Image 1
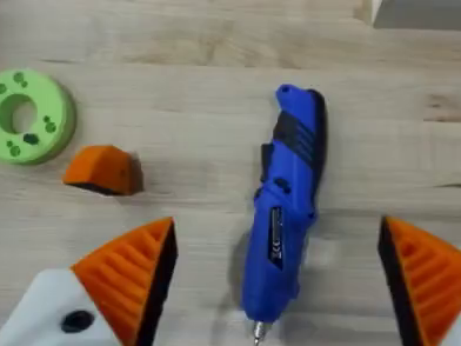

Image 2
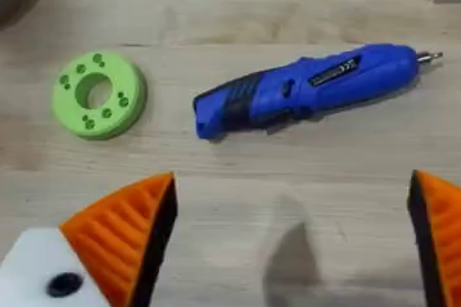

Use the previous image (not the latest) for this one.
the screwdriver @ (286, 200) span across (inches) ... 2.0
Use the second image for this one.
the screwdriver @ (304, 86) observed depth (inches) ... 15.9
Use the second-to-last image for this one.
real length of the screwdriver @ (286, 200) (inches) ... 8.8
